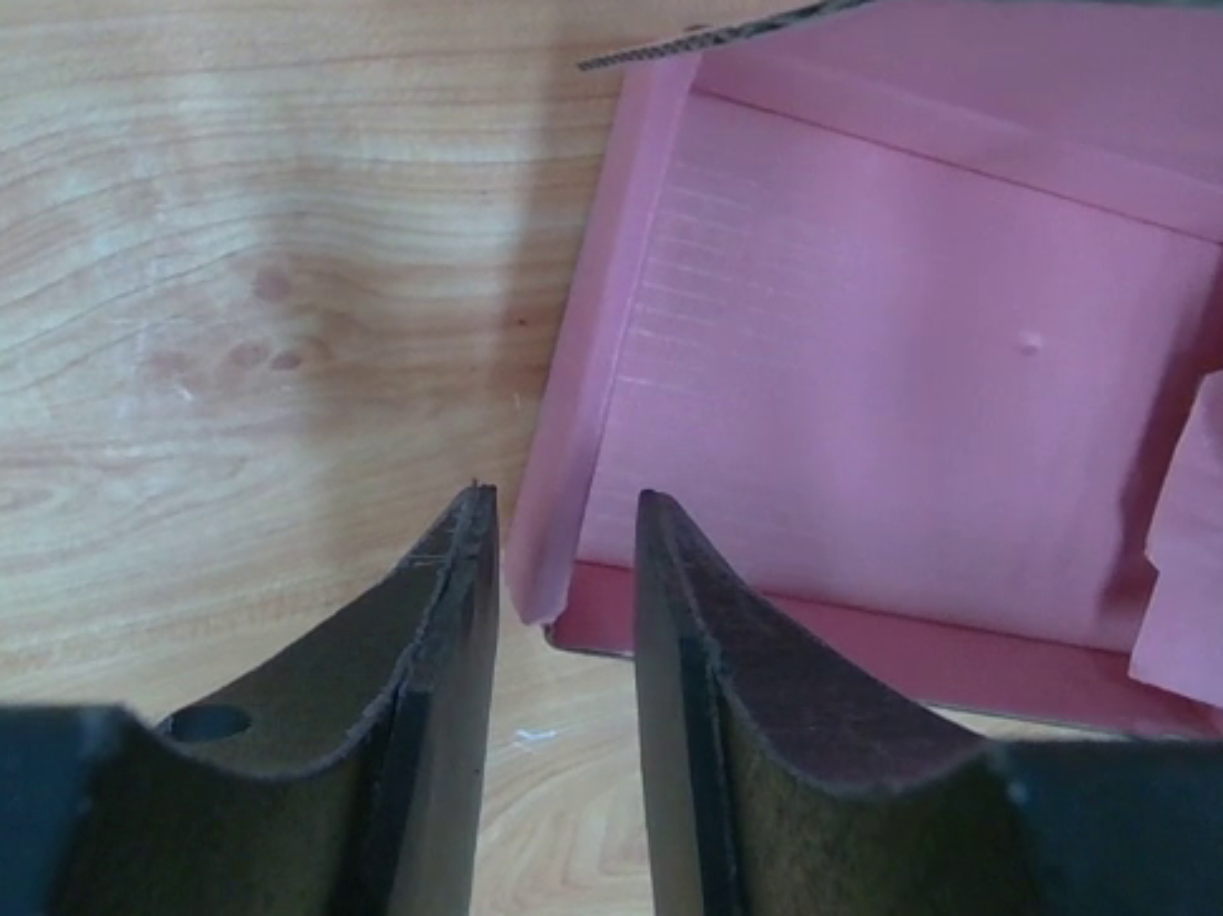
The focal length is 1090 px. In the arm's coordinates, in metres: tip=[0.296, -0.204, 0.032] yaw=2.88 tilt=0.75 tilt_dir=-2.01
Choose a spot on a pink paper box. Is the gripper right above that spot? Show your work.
Pink paper box: pixel (1025, 205)
Where the gripper would land: (552, 494)
Offset right in the picture ≈ 0.077 m
Offset up in the picture ≈ 0.043 m
Picture right, in the arm's axes = (cos(yaw), sin(yaw)) = (cos(2.88), sin(2.88)) = (-0.966, 0.259)
Picture up, in the arm's axes = (-sin(yaw), cos(yaw)) = (-0.259, -0.966)
Move = offset right * picture right + offset up * picture up = 0.077 * (-0.966, 0.259) + 0.043 * (-0.259, -0.966) = (-0.086, -0.022) m
Goal = tip + move = (0.296, -0.204) + (-0.086, -0.022) = (0.210, -0.226) m
Length of the move = sqrt((-0.086)^2 + (-0.022)^2) = 0.089 m
Lined up (within 0.02 m)? 0.089 >= 0.02, so no
